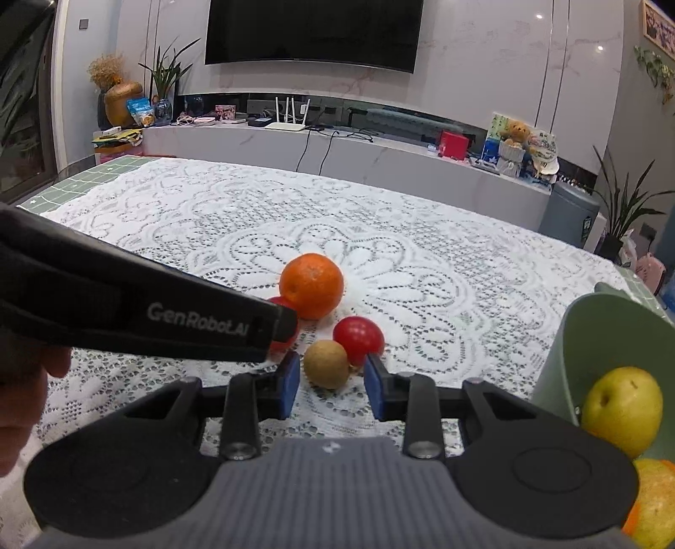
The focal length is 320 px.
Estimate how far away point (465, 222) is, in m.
0.415
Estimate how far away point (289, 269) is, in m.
0.209
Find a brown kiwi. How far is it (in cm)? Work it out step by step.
Location: (327, 363)
Endpoints: (326, 340), (326, 390)
Apparent size = 390 - 340 = 50 px
True size ≈ 2.8 cm
Depth = focal length × true size / apparent size = 320 × 2.8 / 50 = 17.9 cm
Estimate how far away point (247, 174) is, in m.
0.483
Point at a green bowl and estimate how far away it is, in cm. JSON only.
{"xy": [590, 337], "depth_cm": 14.3}
